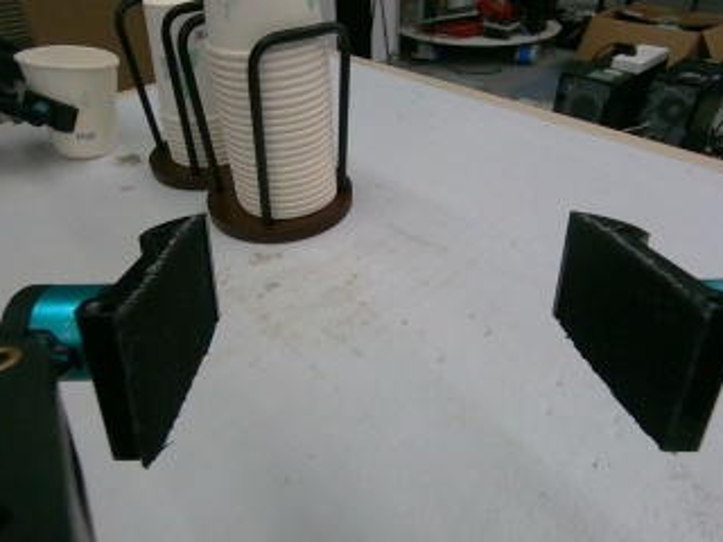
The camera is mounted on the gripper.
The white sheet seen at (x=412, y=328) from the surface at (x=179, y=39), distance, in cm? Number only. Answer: 22.9
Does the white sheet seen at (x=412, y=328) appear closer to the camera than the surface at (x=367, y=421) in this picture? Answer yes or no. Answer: No.
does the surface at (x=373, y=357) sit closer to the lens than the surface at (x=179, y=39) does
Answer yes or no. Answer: Yes.
